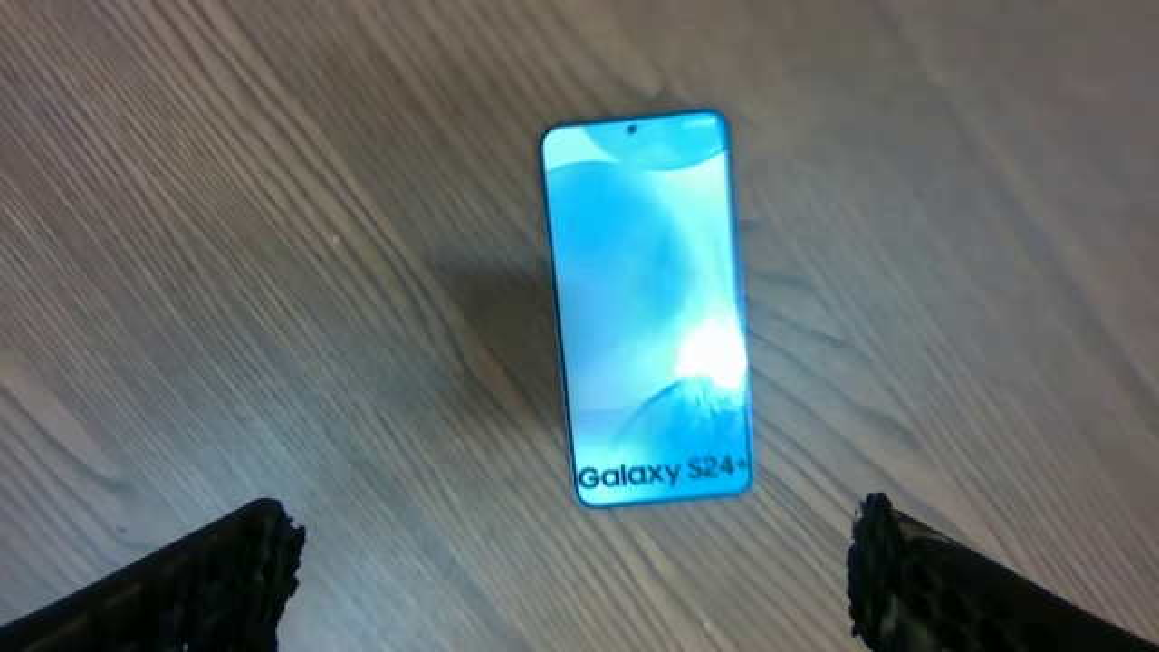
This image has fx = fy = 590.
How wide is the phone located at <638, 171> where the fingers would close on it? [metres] 0.075 metres.
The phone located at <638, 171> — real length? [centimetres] 15.6 centimetres.
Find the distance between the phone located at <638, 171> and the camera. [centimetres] 23.2 centimetres.
